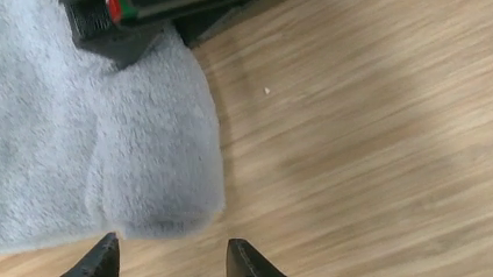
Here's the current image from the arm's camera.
How far does the camera sit from the grey towel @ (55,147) (inches)? Number only.
7.9
Test item: indicate whether the grey towel is located left or right of the gripper.
left
